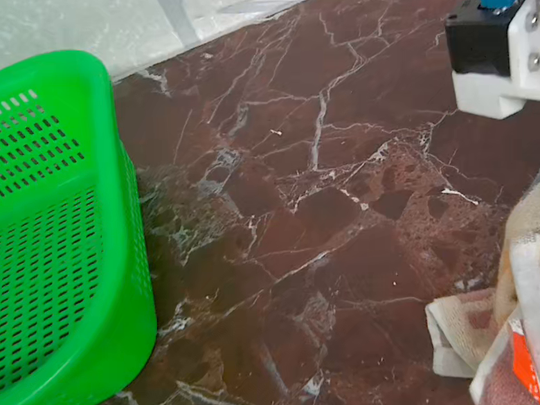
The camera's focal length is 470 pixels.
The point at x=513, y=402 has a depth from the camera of 8.0 inches.
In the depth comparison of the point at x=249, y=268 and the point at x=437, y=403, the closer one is the point at x=437, y=403.
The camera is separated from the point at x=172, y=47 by 21.9 inches.
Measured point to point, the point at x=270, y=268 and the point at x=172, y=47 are 12.5 inches apart.
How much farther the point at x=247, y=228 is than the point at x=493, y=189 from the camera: 2.5 inches.
